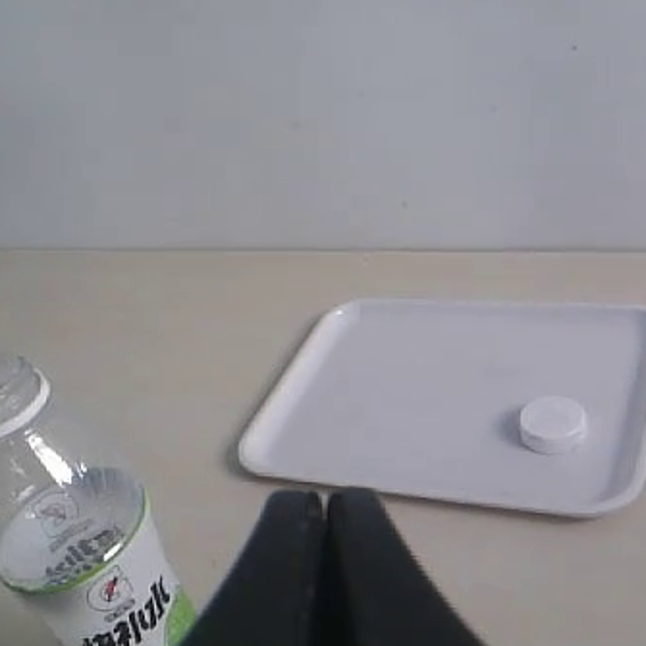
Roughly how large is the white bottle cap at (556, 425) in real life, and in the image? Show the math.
Real size: about 3.9 cm
Opposite edges: (519, 425), (587, 425)
Apparent size = 587 - 519 = 68 px
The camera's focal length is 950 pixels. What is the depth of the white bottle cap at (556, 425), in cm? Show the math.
Distance = focal length * real size / apparent size = 950 * 3.9 / 68 = 54.5 cm
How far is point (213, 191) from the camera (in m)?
0.862
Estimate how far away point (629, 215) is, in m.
0.717
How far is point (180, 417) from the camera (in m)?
0.689
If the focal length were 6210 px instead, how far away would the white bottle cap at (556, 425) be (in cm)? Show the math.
Distance = focal length * real size / apparent size = 6210 * 3.9 / 68 = 356.2 cm
